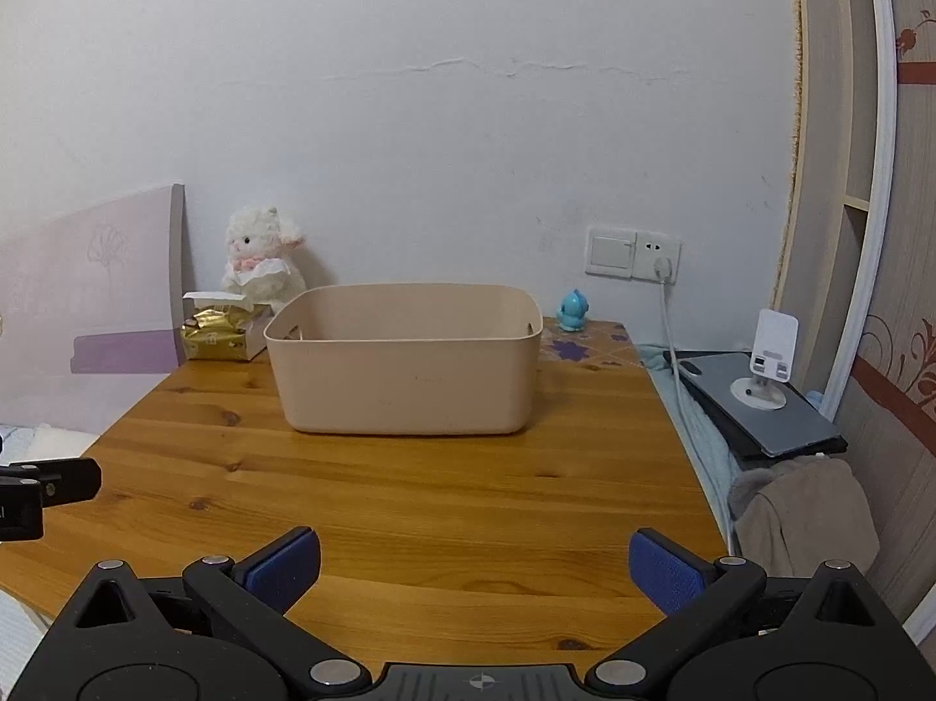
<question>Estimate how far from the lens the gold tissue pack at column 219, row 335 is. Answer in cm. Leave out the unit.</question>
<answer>67.5</answer>
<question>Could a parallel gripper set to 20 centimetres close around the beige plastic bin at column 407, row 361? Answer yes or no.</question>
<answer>no</answer>
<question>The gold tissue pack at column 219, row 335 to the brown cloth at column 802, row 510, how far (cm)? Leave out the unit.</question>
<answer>89.2</answer>
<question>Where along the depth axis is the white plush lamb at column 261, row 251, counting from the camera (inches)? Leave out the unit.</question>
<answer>28.8</answer>
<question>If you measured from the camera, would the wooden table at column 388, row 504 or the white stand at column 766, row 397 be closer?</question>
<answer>wooden table</answer>
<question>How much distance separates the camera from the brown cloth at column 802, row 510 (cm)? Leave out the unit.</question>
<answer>53.8</answer>
